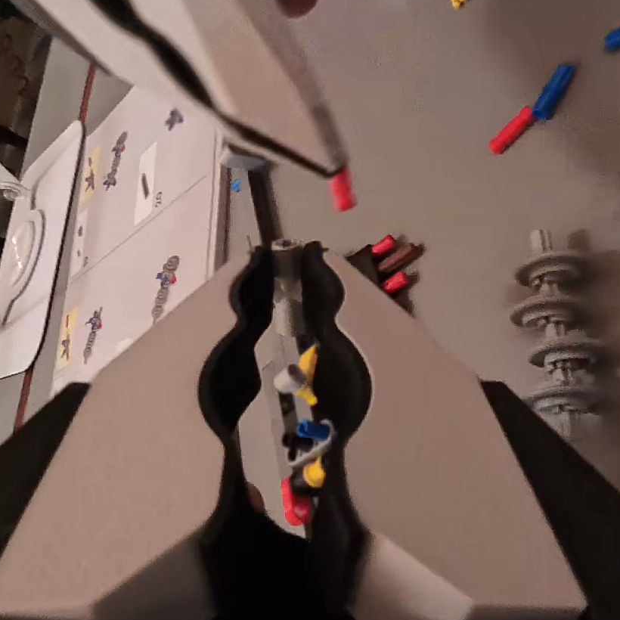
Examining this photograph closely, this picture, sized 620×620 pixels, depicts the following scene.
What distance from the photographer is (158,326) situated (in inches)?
4.22

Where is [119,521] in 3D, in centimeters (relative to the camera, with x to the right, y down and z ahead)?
(-2.3, 2.6, 7.2)

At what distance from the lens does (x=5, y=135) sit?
1.460m

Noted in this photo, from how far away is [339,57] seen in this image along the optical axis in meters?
0.270

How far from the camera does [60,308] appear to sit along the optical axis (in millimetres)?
455

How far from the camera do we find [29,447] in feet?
0.269

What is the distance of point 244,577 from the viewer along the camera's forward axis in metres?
0.135

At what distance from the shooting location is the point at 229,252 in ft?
0.970

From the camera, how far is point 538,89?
0.188 meters

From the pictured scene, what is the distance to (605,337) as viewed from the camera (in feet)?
0.503
